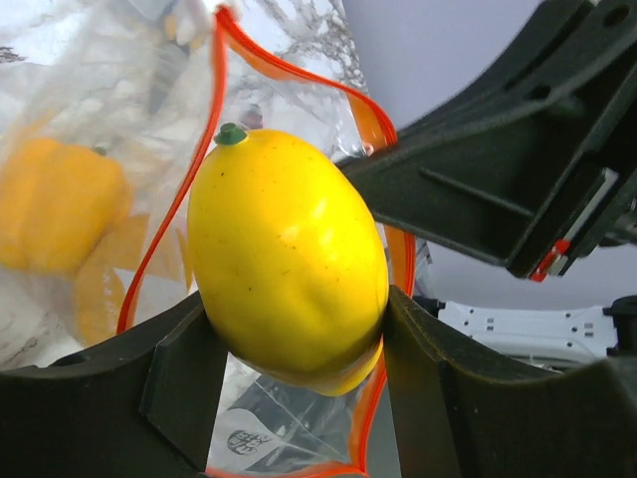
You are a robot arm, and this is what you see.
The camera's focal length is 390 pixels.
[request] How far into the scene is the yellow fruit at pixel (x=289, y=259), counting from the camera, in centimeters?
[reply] About 9 centimeters.
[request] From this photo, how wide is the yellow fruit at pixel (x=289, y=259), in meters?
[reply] About 0.06 meters.
